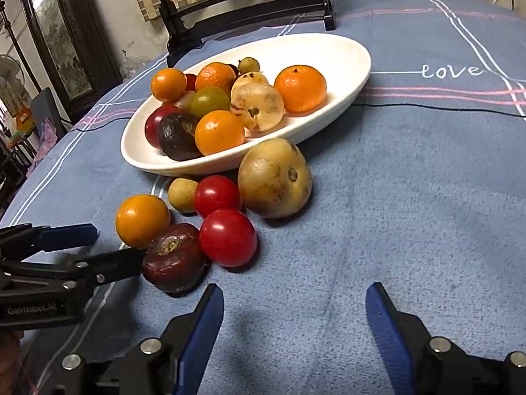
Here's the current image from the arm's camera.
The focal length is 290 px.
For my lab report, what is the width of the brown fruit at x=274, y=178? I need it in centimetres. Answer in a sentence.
The breadth of the brown fruit at x=274, y=178 is about 4.1 cm.
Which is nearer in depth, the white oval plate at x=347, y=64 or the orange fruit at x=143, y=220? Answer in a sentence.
The nearer to the camera, of the white oval plate at x=347, y=64 and the orange fruit at x=143, y=220, is the orange fruit.
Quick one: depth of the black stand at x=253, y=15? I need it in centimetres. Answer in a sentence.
From the lens, the black stand at x=253, y=15 is about 48.5 cm away.
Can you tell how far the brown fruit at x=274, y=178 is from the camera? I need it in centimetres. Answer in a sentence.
The camera sees the brown fruit at x=274, y=178 at a depth of 14.7 cm.
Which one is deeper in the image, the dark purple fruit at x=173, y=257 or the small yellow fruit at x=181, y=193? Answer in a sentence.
Of the small yellow fruit at x=181, y=193 and the dark purple fruit at x=173, y=257, the more distant from the viewpoint is the small yellow fruit.
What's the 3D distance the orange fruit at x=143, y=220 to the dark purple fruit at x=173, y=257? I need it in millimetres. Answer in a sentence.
The dark purple fruit at x=173, y=257 lies at a distance from the orange fruit at x=143, y=220 of about 39 mm.
